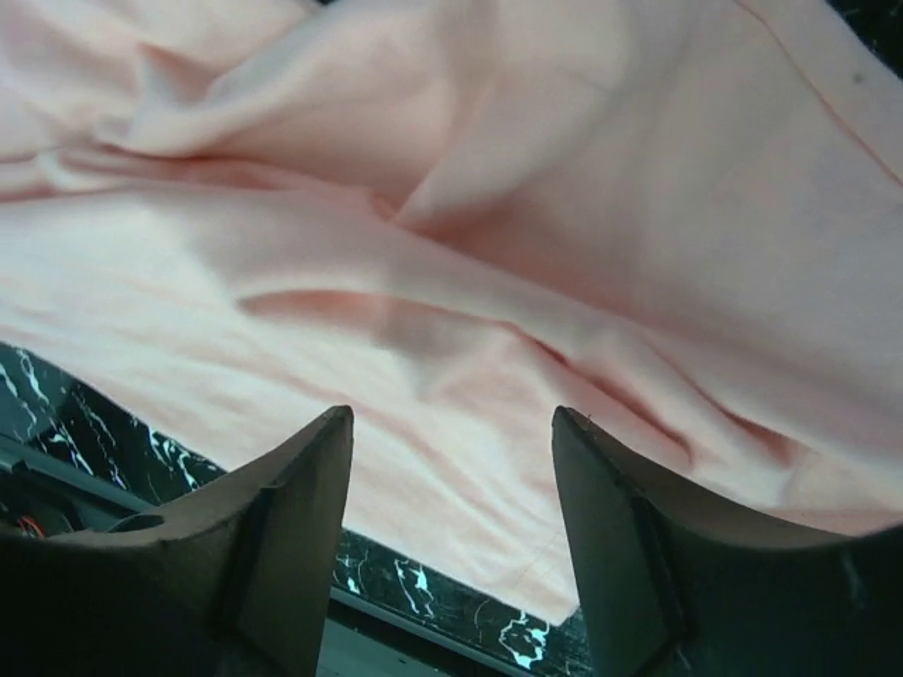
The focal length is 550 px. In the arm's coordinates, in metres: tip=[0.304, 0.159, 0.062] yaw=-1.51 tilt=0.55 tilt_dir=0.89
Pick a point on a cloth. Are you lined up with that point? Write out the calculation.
Cloth: pixel (453, 219)
Going straight down, the gripper lands at: (512, 334)
Gap right in the image ≈ -0.019 m
Gap up in the image ≈ 0.040 m
Image right, in the arm's axes = (cos(yaw), sin(yaw)) = (cos(-1.51), sin(-1.51)) = (0.061, -0.998)
Image up, in the arm's axes = (-sin(yaw), cos(yaw)) = (0.998, 0.061)
Move = gap right · image right + gap up · image up = -0.019 · (0.061, -0.998) + 0.040 · (0.998, 0.061) = (0.039, 0.021) m
New position = tip + move = (0.304, 0.159) + (0.039, 0.021) = (0.343, 0.180) m
Length of the move = √(0.039² + 0.021²) = 0.044 m
Lined up (within 0.02 m)? 0.044 ≥ 0.02, so no
